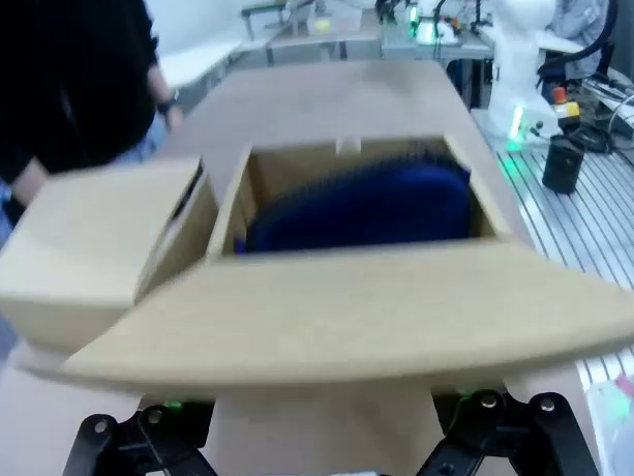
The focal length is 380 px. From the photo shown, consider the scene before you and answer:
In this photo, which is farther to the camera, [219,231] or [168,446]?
[219,231]

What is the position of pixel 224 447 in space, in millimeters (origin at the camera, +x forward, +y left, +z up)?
(250, 70, -160)

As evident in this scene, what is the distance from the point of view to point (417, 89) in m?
0.740

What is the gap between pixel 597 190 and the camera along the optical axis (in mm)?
645

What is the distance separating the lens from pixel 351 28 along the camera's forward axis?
1.773 m

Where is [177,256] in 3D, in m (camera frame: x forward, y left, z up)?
(0.322, 0.126, -0.016)

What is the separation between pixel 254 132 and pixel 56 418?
542 millimetres

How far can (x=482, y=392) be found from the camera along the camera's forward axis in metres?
0.096

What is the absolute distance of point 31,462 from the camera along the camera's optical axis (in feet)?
0.753

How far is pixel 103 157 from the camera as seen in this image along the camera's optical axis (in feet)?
2.085

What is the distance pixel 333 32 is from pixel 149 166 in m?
1.727

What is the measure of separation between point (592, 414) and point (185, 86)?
1315mm

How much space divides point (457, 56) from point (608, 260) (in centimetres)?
142.2

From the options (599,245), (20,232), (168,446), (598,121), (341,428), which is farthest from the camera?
(598,121)

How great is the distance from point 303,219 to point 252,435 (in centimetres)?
17.0

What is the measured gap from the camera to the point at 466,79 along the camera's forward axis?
1.899m

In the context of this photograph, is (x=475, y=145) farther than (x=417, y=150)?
Yes

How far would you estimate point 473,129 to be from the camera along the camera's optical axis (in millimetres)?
579

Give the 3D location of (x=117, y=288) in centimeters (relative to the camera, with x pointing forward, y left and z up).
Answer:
(26.4, 15.7, -3.9)

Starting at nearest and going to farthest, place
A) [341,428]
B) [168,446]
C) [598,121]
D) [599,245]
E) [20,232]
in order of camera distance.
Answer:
[168,446], [341,428], [20,232], [599,245], [598,121]

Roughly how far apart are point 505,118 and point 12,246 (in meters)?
0.972

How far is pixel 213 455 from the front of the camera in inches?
9.65

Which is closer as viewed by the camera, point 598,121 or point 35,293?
point 35,293
